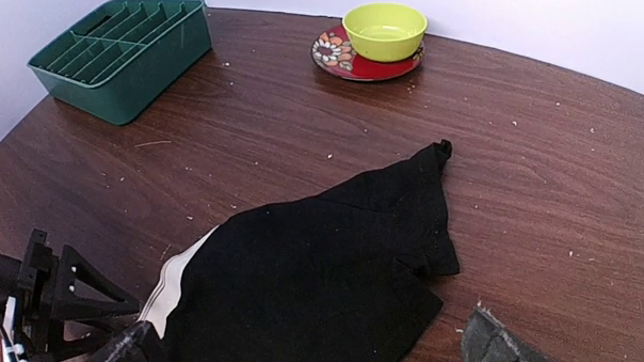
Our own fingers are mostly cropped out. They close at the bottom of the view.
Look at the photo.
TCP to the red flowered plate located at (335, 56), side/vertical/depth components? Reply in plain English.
0.035 m to the right, 0.012 m up and 0.446 m forward in the gripper frame.

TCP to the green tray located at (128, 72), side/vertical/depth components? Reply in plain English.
0.241 m to the left, 0.012 m up and 0.374 m forward in the gripper frame.

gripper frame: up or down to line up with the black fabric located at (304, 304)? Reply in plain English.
To aim directly at the black fabric located at (304, 304), the end effector must shift, in its own frame, down.

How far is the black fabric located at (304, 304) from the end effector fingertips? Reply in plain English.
0.197 m away.

